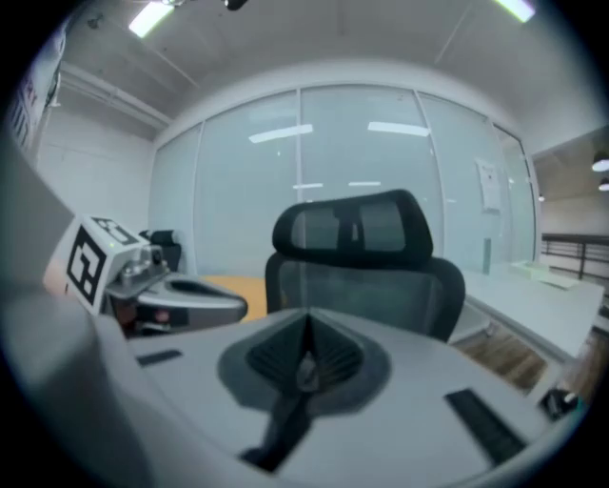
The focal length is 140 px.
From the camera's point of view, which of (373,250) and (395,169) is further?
(395,169)

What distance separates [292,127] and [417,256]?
122.9 centimetres

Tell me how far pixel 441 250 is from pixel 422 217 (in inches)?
40.95

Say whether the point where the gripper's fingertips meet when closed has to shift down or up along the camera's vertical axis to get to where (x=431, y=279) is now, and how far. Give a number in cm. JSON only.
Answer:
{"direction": "down", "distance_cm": 2.8}

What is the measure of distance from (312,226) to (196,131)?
1872mm

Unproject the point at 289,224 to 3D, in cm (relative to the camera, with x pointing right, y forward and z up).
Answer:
(-4.5, 36.7, 4.0)

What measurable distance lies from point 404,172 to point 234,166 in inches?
52.55

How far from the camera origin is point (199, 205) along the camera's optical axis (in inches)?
44.60

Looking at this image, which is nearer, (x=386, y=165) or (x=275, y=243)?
(x=275, y=243)

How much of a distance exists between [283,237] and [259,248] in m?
0.75

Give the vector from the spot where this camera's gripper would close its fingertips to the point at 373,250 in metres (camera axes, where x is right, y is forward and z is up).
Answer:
(0.149, 0.183, 0.031)

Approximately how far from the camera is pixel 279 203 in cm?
101.1

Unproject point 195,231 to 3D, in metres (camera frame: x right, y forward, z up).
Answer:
(-1.046, 1.151, 0.083)

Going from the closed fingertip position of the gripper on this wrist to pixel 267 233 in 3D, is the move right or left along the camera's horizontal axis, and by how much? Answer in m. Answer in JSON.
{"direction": "left", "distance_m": 0.281}

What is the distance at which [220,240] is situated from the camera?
1106 millimetres

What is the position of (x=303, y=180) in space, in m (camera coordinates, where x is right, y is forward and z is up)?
(-0.028, 0.979, 0.423)

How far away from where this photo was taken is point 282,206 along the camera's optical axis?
1009 millimetres

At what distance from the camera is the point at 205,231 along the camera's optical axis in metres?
1.13

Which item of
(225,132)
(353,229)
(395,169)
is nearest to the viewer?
(353,229)

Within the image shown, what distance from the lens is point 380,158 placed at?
0.89 meters

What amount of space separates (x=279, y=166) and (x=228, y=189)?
1.533 feet

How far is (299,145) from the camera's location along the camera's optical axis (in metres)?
0.97

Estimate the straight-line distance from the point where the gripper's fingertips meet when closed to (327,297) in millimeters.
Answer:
282

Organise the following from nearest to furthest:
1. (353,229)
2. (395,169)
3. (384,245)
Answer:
(384,245) → (353,229) → (395,169)

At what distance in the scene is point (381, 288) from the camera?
29.5cm

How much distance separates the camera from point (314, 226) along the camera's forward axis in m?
0.37

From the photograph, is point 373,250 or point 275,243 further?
point 275,243
